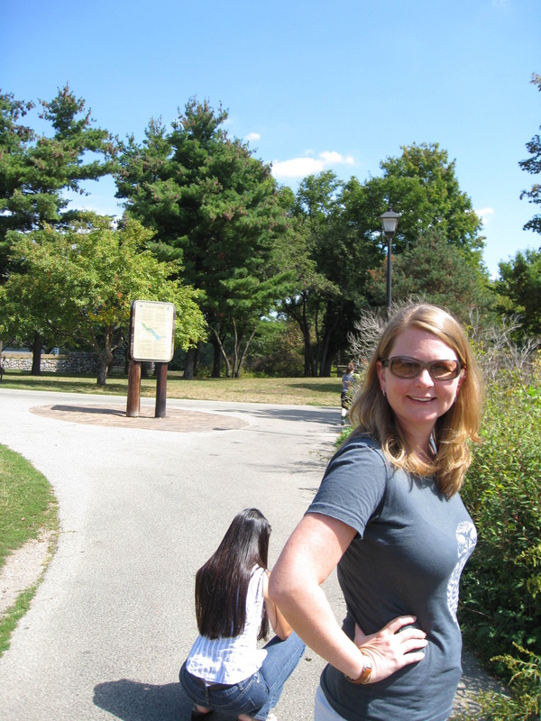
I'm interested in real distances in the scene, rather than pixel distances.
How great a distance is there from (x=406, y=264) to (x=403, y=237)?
14471mm

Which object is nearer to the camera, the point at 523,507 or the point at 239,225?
the point at 523,507

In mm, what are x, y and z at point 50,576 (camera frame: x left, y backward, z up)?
(1675, -4918, -1647)

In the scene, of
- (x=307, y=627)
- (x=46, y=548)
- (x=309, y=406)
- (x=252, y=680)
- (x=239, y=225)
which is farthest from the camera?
(x=239, y=225)

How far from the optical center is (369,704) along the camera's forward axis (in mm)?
1603

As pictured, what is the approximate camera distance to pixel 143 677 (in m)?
3.49

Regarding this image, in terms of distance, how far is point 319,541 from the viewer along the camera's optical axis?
1.48 meters

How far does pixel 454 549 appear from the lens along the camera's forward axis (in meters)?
1.66

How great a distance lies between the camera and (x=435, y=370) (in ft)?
5.86

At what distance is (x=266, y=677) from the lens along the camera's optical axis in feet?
10.1

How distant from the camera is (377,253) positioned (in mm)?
43312

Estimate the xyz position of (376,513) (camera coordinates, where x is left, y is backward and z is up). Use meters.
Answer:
(-0.26, -1.57, -0.37)

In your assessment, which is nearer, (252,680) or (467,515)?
(467,515)

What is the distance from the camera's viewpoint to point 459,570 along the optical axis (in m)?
1.73

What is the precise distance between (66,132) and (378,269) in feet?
60.3

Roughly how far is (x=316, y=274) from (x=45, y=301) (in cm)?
1884

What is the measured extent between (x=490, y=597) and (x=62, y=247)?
81.1 ft

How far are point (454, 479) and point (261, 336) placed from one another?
2001 inches

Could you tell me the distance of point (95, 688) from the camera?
3354 mm

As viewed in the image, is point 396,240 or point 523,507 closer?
point 523,507

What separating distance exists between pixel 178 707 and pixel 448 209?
45.3 m

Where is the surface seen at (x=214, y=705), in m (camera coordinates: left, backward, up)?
(0.26, -2.97, -1.59)

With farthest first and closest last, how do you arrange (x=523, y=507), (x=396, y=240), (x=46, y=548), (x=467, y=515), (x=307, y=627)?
(x=396, y=240)
(x=46, y=548)
(x=523, y=507)
(x=467, y=515)
(x=307, y=627)
